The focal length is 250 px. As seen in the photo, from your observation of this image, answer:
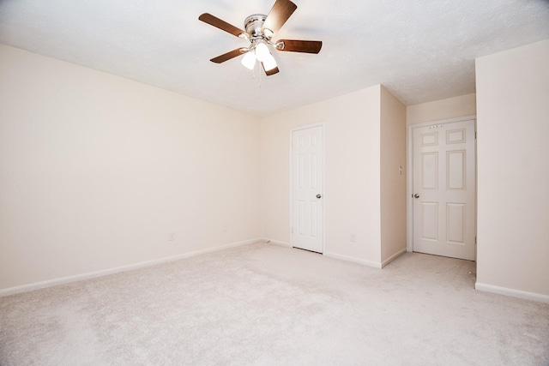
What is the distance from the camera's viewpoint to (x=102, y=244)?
3.12 metres

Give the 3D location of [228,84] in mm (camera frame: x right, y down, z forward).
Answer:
(-638, -1371, 3447)

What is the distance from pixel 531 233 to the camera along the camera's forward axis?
2.46 meters

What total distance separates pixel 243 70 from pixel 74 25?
1.63 meters

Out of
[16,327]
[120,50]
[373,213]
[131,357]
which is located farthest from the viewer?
[373,213]

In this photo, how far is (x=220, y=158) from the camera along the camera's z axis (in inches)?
174

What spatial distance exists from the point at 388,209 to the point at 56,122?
4393 millimetres

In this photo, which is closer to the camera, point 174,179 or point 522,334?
point 522,334

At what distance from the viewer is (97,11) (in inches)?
79.6

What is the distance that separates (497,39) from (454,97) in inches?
64.5

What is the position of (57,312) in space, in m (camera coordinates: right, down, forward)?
(-1.96, 1.17, 2.24)

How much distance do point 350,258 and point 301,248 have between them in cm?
96

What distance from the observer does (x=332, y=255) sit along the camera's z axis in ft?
13.0

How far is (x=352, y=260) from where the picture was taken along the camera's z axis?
12.2ft

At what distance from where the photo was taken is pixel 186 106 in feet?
12.9

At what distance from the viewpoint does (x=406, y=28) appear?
2213 mm

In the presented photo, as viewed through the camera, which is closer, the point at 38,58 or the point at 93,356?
the point at 93,356

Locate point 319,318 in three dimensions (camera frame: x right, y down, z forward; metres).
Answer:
(0.39, 1.17, 2.13)

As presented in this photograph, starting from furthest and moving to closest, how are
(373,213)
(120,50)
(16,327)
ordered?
(373,213) → (120,50) → (16,327)

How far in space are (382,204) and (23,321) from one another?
4008 millimetres

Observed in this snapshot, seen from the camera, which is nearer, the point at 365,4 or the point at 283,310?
the point at 365,4

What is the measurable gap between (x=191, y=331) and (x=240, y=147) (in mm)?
3367

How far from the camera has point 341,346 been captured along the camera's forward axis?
1768 millimetres
